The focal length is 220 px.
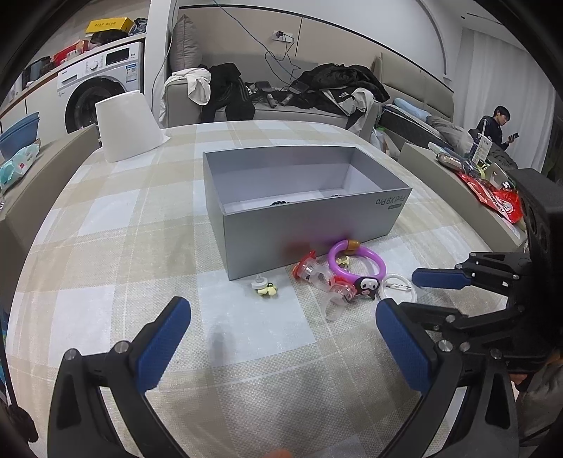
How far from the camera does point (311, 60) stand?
1.389m

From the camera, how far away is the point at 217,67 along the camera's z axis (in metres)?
0.980

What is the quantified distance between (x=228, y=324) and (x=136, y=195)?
0.664ft

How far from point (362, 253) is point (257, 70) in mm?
1704

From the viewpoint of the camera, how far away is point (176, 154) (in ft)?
1.021

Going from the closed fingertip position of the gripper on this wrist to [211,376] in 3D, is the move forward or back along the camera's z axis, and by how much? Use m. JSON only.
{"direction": "back", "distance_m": 0.023}

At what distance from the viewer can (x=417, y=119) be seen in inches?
57.21

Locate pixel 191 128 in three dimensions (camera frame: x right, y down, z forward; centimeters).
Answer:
(-20.6, -25.6, 42.0)

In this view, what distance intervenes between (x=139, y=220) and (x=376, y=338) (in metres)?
0.246

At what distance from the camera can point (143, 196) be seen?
0.222m

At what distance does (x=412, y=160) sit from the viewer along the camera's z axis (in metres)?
0.413

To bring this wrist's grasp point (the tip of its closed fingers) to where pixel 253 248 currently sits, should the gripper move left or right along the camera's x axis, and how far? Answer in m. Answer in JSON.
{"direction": "left", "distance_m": 0.019}

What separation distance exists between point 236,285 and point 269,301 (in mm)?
27

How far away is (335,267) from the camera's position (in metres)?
0.165

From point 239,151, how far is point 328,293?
0.149 meters

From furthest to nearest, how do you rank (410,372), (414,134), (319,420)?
(414,134)
(319,420)
(410,372)

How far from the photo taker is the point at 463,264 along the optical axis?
0.480ft

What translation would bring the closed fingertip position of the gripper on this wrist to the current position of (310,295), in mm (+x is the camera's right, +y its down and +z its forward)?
(22, 7, 30)

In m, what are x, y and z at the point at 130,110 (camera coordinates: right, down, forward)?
(-0.257, -0.219, 0.250)

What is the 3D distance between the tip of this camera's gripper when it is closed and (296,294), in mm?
32

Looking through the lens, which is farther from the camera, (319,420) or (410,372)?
(319,420)

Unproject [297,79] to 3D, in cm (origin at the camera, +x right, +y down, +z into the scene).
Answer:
(12.1, -119.6, 129.5)

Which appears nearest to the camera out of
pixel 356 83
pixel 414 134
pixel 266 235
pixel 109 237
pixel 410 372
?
pixel 410 372

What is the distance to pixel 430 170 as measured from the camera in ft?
1.216

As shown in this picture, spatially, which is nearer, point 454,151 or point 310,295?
point 310,295

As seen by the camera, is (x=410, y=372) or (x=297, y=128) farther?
(x=297, y=128)
